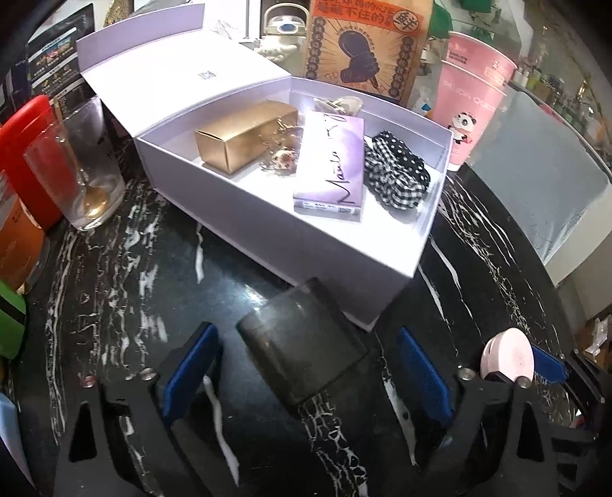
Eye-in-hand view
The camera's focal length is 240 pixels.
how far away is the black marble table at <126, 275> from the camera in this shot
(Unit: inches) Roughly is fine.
Approximately 5 in.
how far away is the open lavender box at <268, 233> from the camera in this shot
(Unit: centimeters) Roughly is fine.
12 cm.
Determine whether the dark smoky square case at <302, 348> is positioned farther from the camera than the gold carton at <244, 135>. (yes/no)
no
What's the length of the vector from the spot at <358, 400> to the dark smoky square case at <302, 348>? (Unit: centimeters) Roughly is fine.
That's roughly 5 cm.
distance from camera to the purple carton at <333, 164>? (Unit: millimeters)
Depth: 165 mm.
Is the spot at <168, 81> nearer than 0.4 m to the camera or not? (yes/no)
yes
